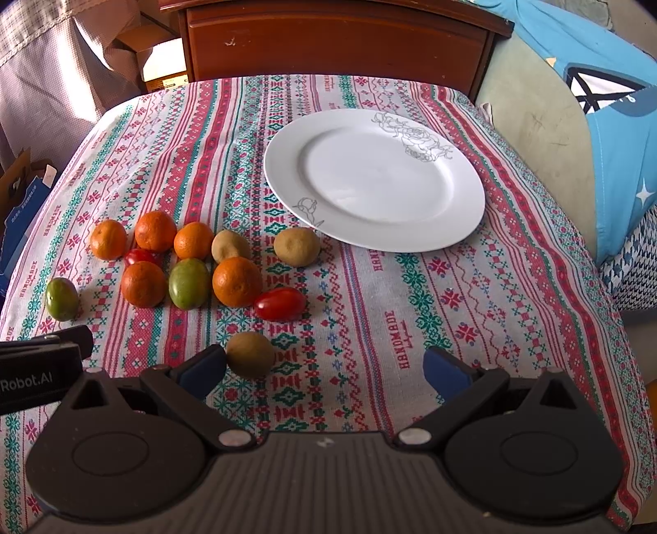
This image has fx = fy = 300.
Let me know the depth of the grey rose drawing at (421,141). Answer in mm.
298 mm
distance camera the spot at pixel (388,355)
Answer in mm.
177 mm
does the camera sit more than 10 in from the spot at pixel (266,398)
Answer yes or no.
No
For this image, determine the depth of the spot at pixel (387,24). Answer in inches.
12.1 in
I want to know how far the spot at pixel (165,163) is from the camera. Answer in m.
0.266 m
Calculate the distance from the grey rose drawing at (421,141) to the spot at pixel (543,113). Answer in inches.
7.1 in
